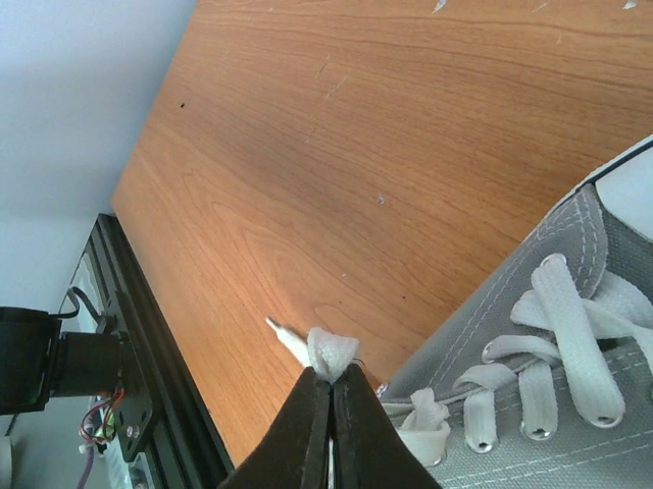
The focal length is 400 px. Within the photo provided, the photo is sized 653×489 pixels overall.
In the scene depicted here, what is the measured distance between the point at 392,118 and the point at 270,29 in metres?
0.204

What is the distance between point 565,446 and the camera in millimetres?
110

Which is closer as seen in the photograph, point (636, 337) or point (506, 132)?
point (636, 337)

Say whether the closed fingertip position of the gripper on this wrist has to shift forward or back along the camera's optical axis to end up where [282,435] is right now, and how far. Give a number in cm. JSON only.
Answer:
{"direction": "back", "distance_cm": 3.6}

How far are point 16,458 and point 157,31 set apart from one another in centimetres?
69.6

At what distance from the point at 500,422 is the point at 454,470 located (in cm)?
2.4

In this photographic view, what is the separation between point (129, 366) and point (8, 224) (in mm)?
363

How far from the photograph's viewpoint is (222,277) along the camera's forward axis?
0.332m

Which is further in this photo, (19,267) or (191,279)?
(19,267)

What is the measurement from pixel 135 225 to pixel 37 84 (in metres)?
0.234

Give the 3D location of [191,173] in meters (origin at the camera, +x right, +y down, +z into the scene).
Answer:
(-0.143, -0.074, 0.421)

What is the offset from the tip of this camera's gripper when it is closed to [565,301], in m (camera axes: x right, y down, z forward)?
(0.064, -0.018, 0.013)

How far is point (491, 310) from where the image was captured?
0.134 metres

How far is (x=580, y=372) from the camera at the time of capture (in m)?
0.102

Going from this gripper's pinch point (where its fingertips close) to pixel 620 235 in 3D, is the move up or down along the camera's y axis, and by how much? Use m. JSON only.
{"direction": "up", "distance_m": 0.036}

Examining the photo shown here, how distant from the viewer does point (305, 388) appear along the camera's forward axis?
0.249ft

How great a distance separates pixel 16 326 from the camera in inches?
13.20

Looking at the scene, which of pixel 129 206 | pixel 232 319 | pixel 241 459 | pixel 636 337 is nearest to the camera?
pixel 241 459

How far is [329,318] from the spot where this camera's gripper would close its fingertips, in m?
0.146

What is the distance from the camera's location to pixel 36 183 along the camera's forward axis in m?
0.572

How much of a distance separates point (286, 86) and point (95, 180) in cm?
42.9

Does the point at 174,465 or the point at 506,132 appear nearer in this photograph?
the point at 506,132

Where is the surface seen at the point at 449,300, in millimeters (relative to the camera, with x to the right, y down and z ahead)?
(58, 27, 190)

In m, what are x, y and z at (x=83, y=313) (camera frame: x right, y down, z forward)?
(-0.341, 0.097, 0.555)

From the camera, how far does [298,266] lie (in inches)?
10.64

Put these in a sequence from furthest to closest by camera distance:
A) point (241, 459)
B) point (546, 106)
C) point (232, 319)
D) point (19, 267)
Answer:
point (19, 267)
point (232, 319)
point (546, 106)
point (241, 459)

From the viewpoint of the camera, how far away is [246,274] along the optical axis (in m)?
0.309
